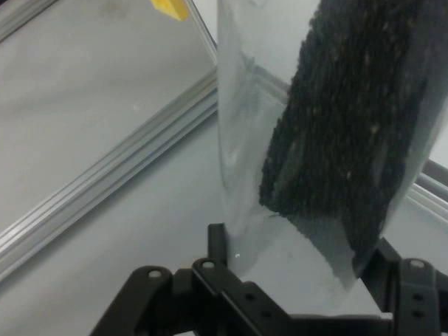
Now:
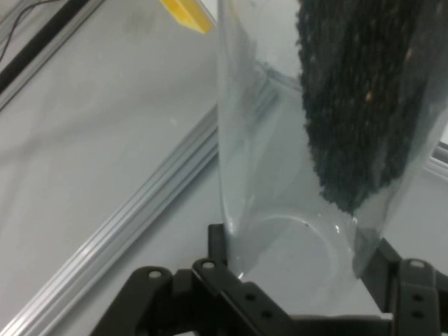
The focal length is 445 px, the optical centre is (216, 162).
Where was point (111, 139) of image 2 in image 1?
[66, 119]
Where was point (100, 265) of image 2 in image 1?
[36, 245]
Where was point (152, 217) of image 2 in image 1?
[99, 202]
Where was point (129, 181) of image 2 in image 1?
[80, 163]
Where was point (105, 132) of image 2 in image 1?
[61, 111]
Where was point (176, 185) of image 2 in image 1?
[129, 172]
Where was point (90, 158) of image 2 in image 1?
[41, 135]
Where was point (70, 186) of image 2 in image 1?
[16, 161]
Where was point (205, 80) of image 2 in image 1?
[173, 73]
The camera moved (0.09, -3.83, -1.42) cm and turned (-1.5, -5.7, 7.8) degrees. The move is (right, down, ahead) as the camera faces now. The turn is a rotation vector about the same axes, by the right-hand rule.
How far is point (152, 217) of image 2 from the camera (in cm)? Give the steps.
In image 1: (99, 202)
Lens distortion: small
With the camera's turn undone = (99, 202) rotated by (1.5, 5.7, -7.8) degrees = (151, 202)
Parallax in y = 202 − 217 = -15 px
Pixels from centre = 202 − 162 = 40 px
Depth = (focal length × move down − pixels from centre × move ahead) / parallax = (445 × (-3.83) − 40 × (-1.42)) / (-15) = (-1704.35 − (-56.8)) / (-15) = -1647.55 / (-15) = 109.8 cm
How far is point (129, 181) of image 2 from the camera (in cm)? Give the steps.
In image 1: (80, 163)
Lens distortion: small
With the camera's turn undone = (80, 163) rotated by (1.5, 5.7, -7.8) degrees = (128, 167)
Parallax in y = 167 − 181 = -14 px
Pixels from centre = 167 − 162 = 5 px
Depth = (focal length × move down − pixels from centre × move ahead) / parallax = (445 × (-3.83) − 5 × (-1.42)) / (-14) = (-1704.35 − (-7.1)) / (-14) = -1697.25 / (-14) = 121.2 cm
